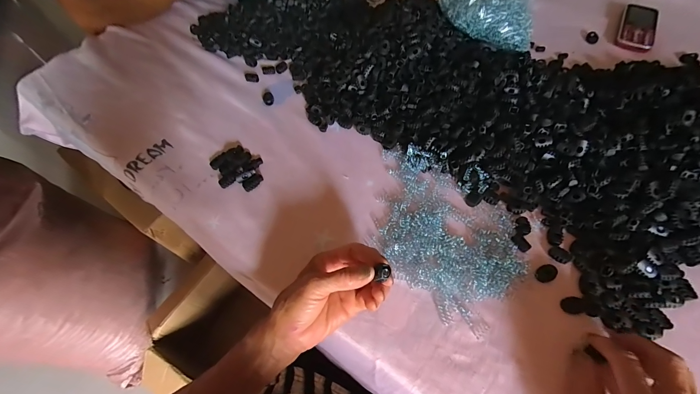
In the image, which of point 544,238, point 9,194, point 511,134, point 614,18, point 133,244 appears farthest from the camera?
point 133,244

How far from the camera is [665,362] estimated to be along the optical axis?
0.242 m

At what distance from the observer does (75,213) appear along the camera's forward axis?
60.4cm

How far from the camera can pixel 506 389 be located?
286 mm

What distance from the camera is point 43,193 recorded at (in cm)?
54.8

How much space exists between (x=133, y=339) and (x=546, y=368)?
0.838m

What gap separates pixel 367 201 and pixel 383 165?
2.46 inches

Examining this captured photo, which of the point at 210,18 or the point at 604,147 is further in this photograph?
the point at 210,18

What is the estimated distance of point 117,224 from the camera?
27.42 inches

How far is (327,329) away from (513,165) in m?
0.307

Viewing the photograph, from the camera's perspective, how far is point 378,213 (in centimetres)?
38.3

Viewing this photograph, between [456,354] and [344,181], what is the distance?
23.9 centimetres

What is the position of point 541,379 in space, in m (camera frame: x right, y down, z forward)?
(0.183, 0.175, 0.287)

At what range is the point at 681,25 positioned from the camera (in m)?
0.544

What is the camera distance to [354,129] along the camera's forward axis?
455mm

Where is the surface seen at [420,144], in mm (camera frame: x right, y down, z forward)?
(100, -74, 422)

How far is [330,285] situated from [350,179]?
173mm

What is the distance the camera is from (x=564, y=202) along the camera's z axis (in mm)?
373

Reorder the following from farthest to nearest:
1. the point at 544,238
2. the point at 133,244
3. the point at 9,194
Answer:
the point at 133,244 > the point at 9,194 > the point at 544,238

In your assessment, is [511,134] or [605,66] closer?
[511,134]

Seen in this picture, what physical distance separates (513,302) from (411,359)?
0.127m

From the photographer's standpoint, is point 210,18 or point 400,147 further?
point 210,18

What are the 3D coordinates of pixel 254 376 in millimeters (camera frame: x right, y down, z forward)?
(-92, 173, 289)
